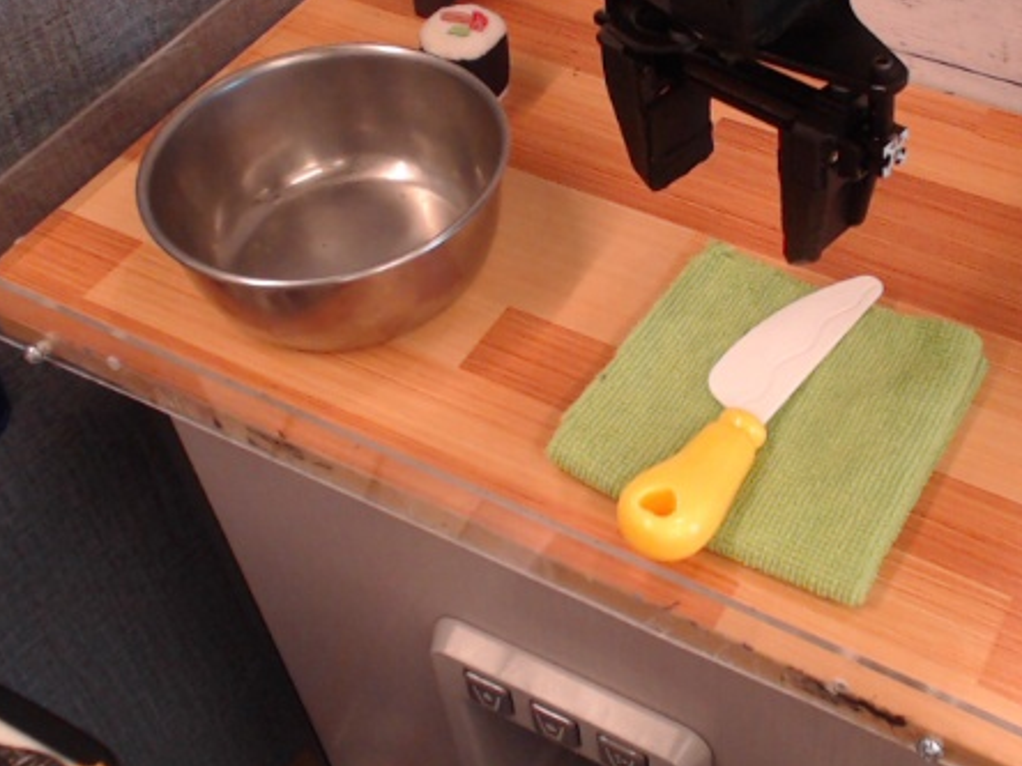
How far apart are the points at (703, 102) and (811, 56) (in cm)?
7.5
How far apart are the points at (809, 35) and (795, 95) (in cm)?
1.8
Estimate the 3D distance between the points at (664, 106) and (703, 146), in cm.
2.6
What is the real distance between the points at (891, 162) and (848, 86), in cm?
2.2
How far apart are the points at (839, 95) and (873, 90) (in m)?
0.015
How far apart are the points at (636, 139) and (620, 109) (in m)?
0.010
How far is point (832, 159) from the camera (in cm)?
34.3
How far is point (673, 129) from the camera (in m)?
0.401
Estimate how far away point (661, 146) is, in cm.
40.0
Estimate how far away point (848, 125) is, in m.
0.342
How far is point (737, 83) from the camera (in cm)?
36.5
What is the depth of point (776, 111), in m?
0.360
